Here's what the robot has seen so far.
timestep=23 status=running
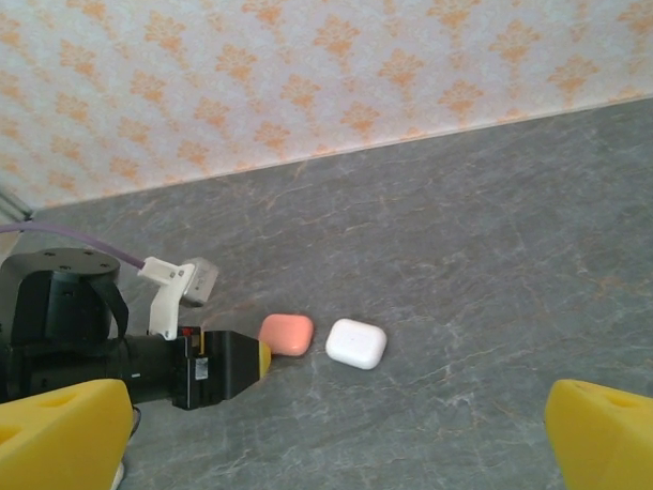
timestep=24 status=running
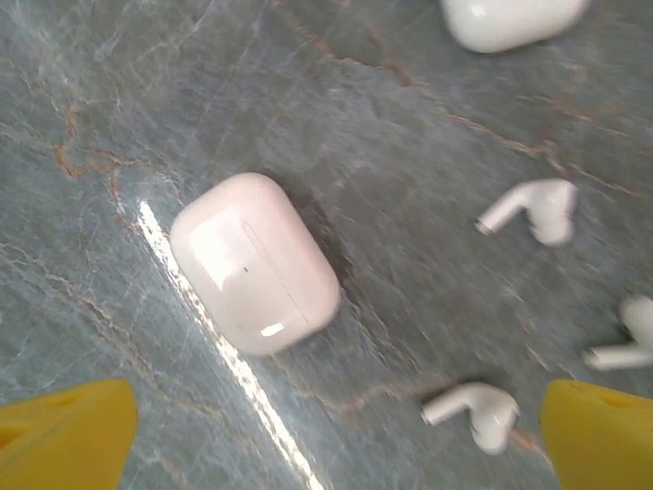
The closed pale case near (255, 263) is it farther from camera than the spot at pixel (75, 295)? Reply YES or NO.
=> NO
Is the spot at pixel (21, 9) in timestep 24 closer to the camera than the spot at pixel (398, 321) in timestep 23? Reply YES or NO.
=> YES
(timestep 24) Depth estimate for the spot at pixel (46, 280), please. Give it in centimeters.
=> about 16.3 cm
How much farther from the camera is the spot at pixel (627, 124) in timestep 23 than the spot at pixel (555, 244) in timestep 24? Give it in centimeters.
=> 35.1 cm
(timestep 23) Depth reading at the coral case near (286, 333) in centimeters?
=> about 45.1 cm
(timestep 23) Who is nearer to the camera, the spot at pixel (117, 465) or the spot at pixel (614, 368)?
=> the spot at pixel (117, 465)
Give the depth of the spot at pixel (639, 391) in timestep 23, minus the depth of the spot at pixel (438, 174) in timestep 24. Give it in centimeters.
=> 18.4 cm
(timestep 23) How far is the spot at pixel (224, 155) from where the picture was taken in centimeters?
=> about 69.5 cm
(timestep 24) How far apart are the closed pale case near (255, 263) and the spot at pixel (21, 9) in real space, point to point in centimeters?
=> about 13.1 cm
